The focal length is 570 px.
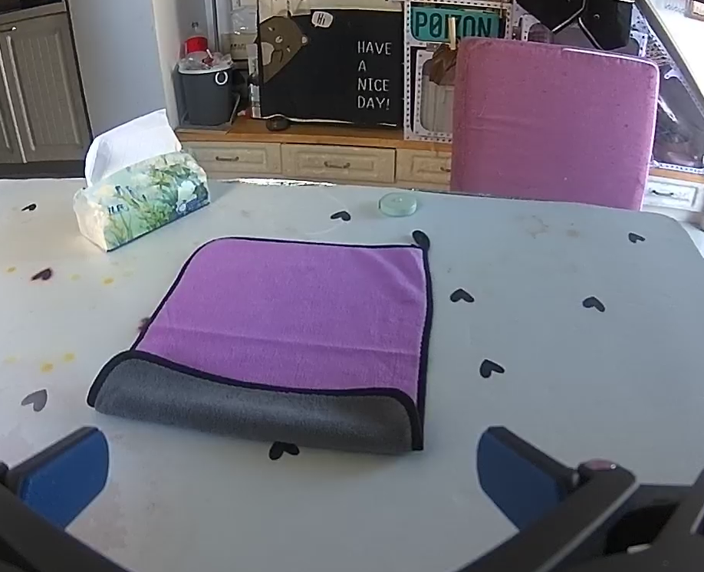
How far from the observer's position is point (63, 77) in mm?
2289

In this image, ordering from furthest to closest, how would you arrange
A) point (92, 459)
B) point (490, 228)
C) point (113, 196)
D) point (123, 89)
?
point (123, 89), point (490, 228), point (113, 196), point (92, 459)

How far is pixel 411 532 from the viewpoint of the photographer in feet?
1.312

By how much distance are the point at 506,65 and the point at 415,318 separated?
4.987 feet

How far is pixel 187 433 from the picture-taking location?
472 millimetres

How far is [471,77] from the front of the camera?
184.7 cm

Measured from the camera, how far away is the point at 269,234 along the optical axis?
0.739 metres

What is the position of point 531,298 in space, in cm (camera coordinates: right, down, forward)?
(20.6, 1.4, 63.1)

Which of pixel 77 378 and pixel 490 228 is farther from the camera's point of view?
pixel 490 228

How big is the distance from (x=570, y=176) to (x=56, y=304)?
1.839m

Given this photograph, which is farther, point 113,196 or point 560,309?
point 113,196

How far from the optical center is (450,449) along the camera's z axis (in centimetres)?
46.4

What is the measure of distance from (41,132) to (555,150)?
93.08 inches

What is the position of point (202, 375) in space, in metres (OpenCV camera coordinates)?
(-0.137, 0.083, 0.510)

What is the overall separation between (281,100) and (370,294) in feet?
6.269

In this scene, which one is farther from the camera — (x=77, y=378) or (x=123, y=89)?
(x=123, y=89)

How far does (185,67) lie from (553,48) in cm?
151.7

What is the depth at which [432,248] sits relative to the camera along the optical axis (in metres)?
0.715

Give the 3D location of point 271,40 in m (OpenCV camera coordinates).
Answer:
(-0.318, -1.018, 2.192)

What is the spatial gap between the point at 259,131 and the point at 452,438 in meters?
2.129

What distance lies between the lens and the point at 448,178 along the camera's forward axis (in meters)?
2.335

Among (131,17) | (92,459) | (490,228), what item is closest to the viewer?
(92,459)

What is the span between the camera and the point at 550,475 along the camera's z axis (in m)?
0.097
